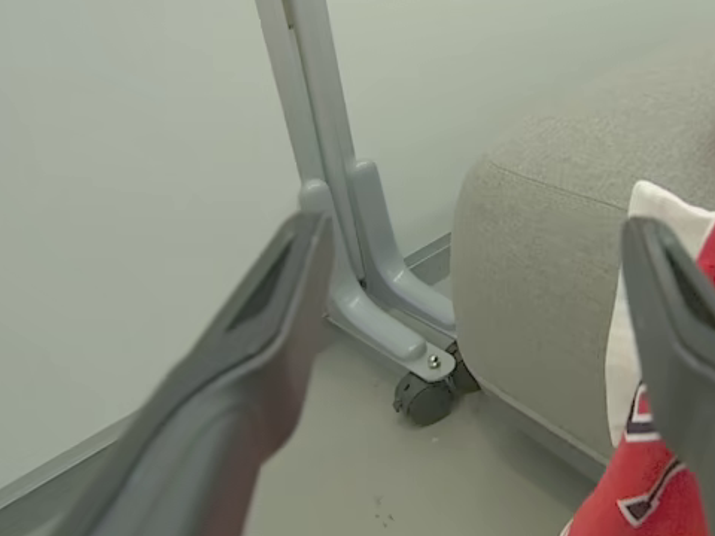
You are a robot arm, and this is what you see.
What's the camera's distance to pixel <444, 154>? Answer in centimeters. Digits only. 94.0
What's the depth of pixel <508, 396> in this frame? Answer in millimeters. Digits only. 646
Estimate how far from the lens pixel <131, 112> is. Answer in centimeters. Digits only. 69.6
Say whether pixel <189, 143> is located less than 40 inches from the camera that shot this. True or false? True
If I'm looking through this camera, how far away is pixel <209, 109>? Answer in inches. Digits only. 29.0
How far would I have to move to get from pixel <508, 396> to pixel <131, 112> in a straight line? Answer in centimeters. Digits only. 43.2
